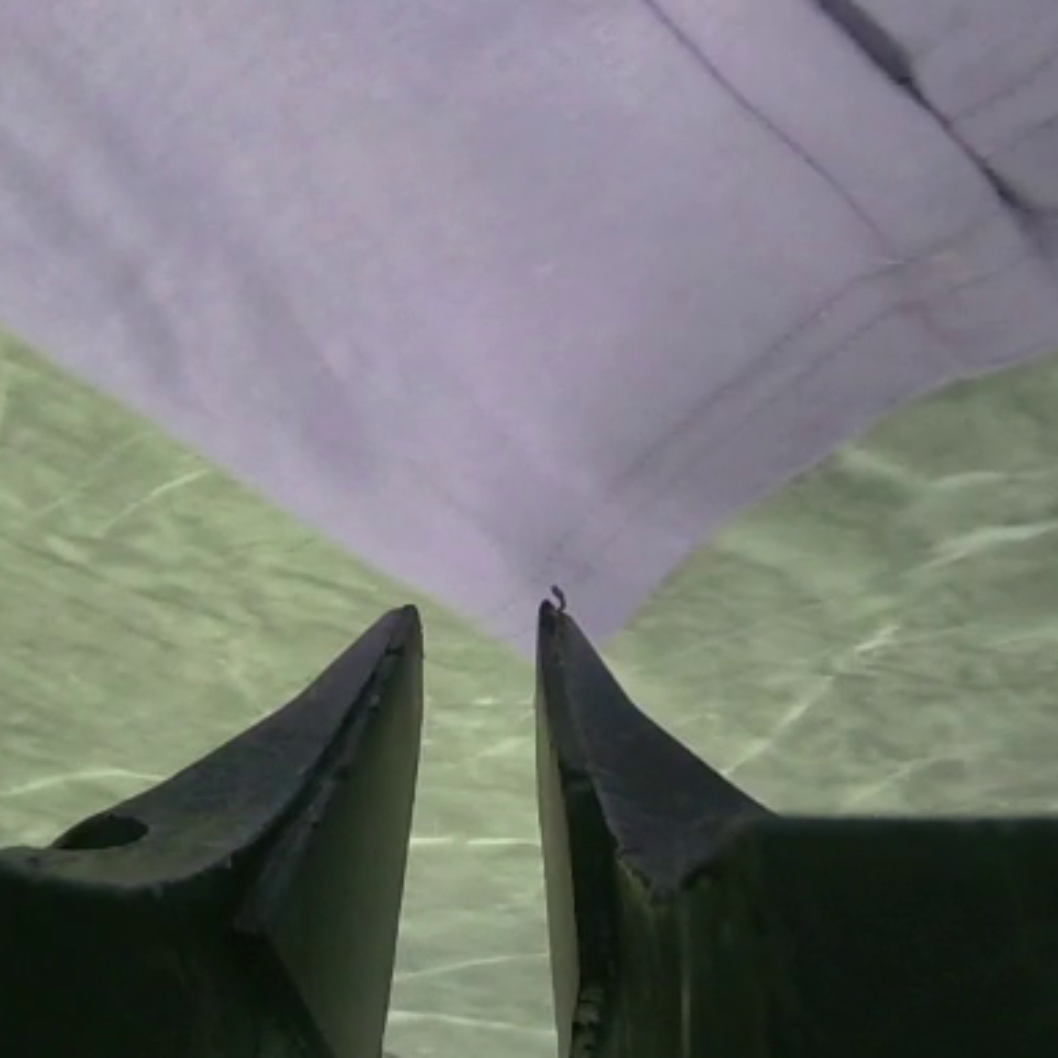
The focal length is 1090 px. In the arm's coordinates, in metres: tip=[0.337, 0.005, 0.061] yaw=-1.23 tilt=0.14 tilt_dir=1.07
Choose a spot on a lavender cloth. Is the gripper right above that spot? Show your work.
Lavender cloth: pixel (520, 196)
Where the gripper would land: (511, 413)
Offset right in the picture ≈ 0.001 m
Offset up in the picture ≈ 0.040 m
Picture right, in the arm's axes = (cos(yaw), sin(yaw)) = (cos(-1.23), sin(-1.23)) = (0.334, -0.942)
Picture up, in the arm's axes = (-sin(yaw), cos(yaw)) = (0.942, 0.334)
Move = offset right × picture right + offset up × picture up = 0.001 × (0.334, -0.942) + 0.040 × (0.942, 0.334) = (0.038, 0.012) m
New position = tip + move = (0.337, 0.005) + (0.038, 0.012) = (0.375, 0.017) m
Length of the move = √(0.038² + 0.012²) = 0.040 m
Lined up (within 0.02 m)? 0.040 ≥ 0.02, so no
